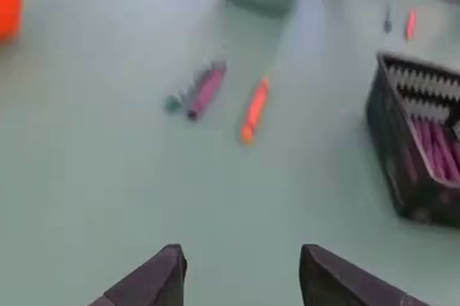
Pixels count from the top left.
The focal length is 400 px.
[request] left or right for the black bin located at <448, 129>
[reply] Right, as far as I can tell.
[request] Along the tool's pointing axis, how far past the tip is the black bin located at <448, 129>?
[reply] 0.273 m.
